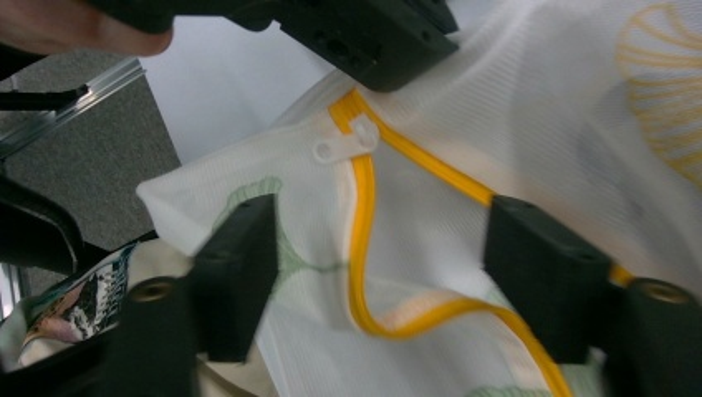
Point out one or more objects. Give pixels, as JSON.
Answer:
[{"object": "zipper", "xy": [360, 207]}]

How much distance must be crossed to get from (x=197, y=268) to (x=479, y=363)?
10.7cm

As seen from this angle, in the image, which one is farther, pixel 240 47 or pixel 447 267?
pixel 240 47

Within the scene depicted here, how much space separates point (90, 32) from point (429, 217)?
4.76 inches

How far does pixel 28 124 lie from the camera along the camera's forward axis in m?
1.219

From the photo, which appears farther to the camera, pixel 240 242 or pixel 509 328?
pixel 509 328

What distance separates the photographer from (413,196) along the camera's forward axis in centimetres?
15.0

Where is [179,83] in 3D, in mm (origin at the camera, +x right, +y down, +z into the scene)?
(-98, -66, 205)

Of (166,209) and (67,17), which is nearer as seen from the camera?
(67,17)

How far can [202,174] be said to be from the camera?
5.46 inches

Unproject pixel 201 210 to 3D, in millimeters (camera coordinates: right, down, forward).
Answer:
(-58, 5, 140)

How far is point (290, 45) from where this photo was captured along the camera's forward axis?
194 millimetres

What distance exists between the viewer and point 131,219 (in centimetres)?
102.2

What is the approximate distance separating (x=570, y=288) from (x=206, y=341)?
2.63 inches

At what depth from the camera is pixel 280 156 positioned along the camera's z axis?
0.134 m

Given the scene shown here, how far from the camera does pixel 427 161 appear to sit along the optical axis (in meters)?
0.145

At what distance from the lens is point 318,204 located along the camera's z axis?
0.135 m

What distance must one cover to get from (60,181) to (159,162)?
1.217 feet
